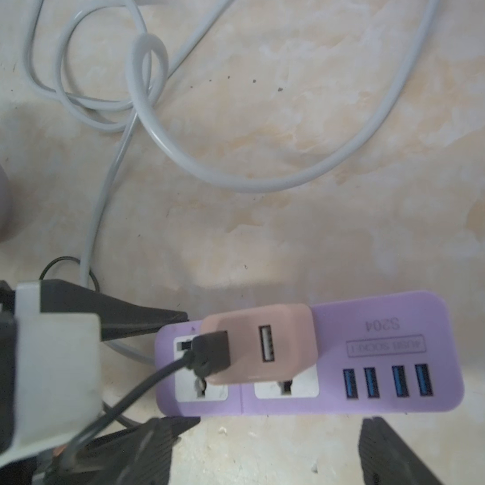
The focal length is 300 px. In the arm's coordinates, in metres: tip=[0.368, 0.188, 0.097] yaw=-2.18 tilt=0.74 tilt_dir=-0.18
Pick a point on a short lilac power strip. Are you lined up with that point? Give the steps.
Short lilac power strip: at (386, 368)
Where the gripper would land, going straight down: (302, 384)
Error right in the image ~ 0.037 m
Error up in the image ~ 0.009 m
Image right, in the arm's axes = (cos(yaw), sin(yaw)) = (cos(-2.18), sin(-2.18)) = (-0.572, -0.820)
Image up, in the arm's axes = (-sin(yaw), cos(yaw)) = (0.820, -0.572)
Move = error right * image right + error up * image up = 0.037 * (-0.572, -0.820) + 0.009 * (0.820, -0.572) = (-0.014, -0.035) m
New position = tip + move = (0.368, 0.188) + (-0.014, -0.035) = (0.354, 0.153) m
Length of the move = sqrt((-0.014)**2 + (-0.035)**2) = 0.038 m
Lined up (within 0.02 m)? 0.038 >= 0.02, so no
